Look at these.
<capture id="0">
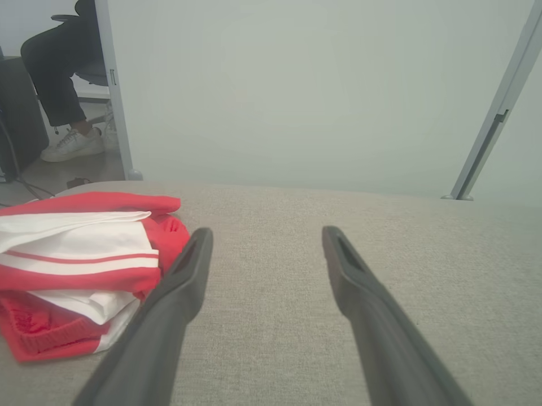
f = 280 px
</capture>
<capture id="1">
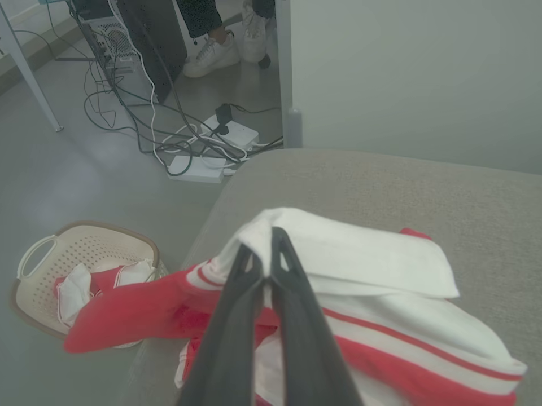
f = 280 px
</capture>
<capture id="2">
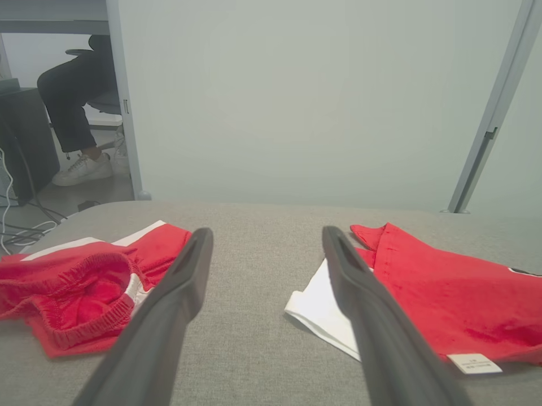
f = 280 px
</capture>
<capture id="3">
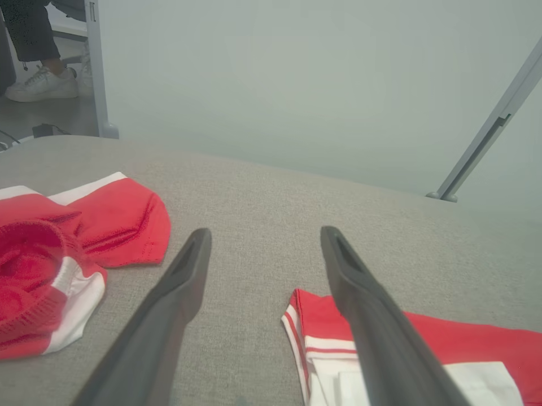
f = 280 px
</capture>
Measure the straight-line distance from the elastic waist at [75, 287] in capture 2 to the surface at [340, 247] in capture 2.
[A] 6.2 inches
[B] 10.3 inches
B
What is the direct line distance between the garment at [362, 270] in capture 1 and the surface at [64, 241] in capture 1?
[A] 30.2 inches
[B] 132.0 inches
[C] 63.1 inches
A
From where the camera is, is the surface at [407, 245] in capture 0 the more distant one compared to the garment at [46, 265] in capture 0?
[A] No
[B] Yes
B
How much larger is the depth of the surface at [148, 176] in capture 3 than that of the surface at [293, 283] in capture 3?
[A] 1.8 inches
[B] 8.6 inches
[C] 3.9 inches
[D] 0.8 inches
C
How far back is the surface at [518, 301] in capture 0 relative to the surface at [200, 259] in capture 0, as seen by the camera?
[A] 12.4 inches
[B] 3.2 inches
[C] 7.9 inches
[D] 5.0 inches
C
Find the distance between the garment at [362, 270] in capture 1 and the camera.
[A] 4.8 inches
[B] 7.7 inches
A
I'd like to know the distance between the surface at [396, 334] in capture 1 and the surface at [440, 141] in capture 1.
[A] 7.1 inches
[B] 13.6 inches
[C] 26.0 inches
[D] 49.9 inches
C
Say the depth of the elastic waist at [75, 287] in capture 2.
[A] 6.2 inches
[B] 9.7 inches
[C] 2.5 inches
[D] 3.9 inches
B
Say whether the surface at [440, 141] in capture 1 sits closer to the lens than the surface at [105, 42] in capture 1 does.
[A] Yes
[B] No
A
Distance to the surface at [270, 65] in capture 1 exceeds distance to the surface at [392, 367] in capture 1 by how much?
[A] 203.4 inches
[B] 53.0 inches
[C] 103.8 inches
B
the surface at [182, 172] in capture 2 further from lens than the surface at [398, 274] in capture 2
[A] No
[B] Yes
B
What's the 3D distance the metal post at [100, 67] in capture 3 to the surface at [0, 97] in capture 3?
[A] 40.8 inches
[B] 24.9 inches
A
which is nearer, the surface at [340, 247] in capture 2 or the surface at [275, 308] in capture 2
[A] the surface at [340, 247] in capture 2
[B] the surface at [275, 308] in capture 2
A
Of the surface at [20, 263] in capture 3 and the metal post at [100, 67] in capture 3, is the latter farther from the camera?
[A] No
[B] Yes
B
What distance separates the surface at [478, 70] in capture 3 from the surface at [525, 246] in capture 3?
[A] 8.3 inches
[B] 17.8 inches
B
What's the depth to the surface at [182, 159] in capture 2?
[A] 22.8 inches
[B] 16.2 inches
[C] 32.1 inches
C
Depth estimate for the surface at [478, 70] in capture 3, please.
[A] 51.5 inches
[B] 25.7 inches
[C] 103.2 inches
B
